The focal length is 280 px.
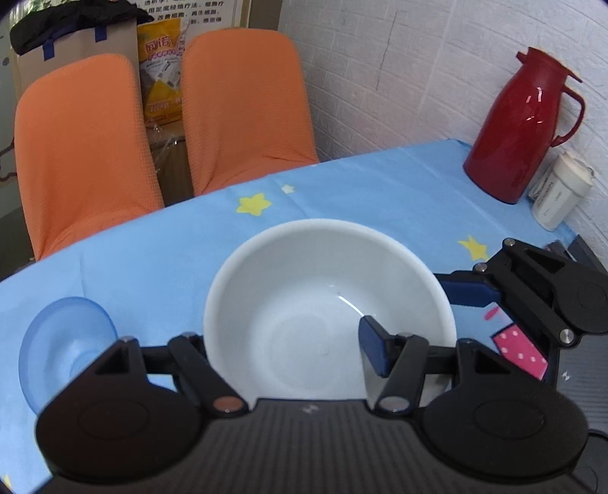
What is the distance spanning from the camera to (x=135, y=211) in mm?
573

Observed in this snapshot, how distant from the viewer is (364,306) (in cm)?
16.2

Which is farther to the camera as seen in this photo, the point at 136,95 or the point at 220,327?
the point at 136,95

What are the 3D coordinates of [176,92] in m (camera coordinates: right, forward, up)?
(-0.478, 0.786, 0.561)

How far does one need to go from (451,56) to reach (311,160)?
51.1 cm

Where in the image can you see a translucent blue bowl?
[65,342]

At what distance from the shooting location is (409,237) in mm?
318

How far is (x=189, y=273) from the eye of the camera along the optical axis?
0.786ft

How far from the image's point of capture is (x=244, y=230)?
0.932 feet

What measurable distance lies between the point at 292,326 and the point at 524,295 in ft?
0.403

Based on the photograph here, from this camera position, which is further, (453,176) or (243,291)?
(453,176)

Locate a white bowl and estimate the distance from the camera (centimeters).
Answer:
(315,304), 16.1 centimeters

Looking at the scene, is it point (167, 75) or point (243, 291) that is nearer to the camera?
point (243, 291)

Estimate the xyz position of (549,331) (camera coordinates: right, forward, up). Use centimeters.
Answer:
(10.0, 8.5, -3.3)

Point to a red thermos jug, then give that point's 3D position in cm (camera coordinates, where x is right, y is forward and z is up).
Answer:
[521, 129], at (34.9, 34.8, 20.8)

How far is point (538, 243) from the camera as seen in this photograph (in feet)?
1.229

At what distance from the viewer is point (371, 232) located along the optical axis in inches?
5.79

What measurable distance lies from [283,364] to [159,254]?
0.177m

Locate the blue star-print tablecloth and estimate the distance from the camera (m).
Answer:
(380,190), 0.370 m

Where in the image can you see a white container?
(559, 194)

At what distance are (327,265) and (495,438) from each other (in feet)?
0.407

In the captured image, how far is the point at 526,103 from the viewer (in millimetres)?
320
